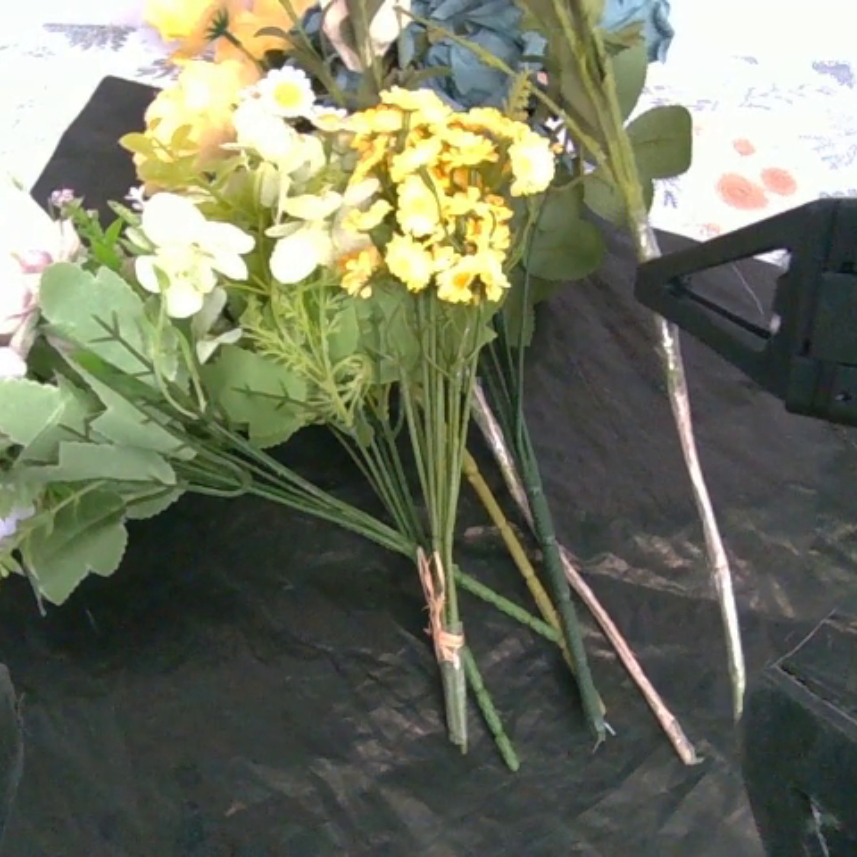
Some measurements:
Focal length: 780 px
Quick one: depth of the green leaf at (661, 133), in inches?
=> About 15.7 in
To aim at the green leaf at (661, 133), where should the TCP go, across and up or down, in inches?
=> Right: 5.8 in, up: 1.6 in
